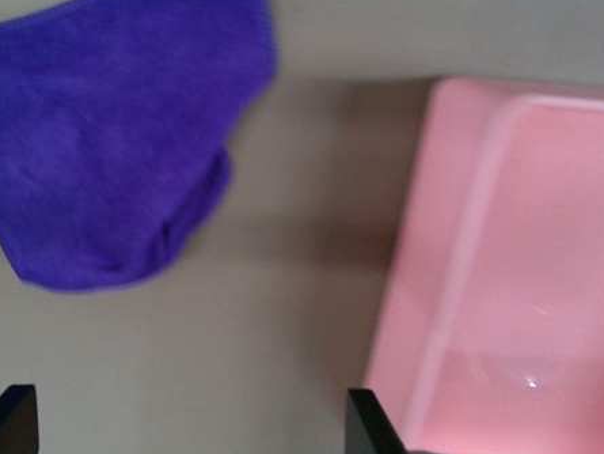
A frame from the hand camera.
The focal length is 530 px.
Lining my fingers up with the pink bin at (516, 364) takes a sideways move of 22.6 centimeters to the right.
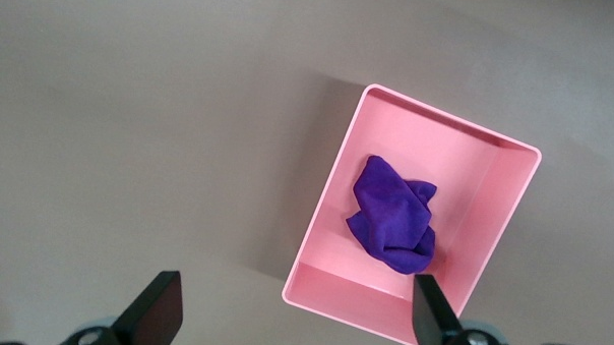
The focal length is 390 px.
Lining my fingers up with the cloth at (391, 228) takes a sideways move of 10.8 centimeters to the right.
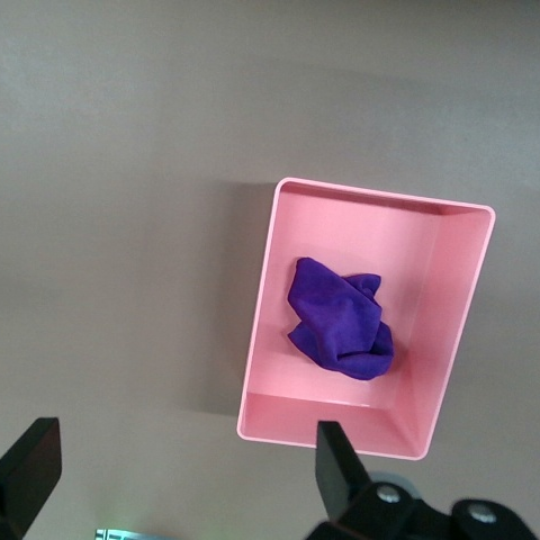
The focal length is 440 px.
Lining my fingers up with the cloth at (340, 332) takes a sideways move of 16.8 centimeters to the right.
